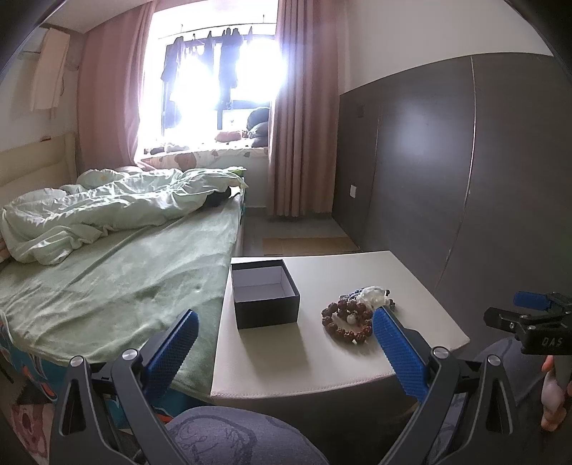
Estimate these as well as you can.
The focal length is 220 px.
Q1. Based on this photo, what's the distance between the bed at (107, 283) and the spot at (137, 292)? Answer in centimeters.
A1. 11.4 centimeters

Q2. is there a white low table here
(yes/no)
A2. Yes.

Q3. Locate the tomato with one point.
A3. I can't spot any tomato.

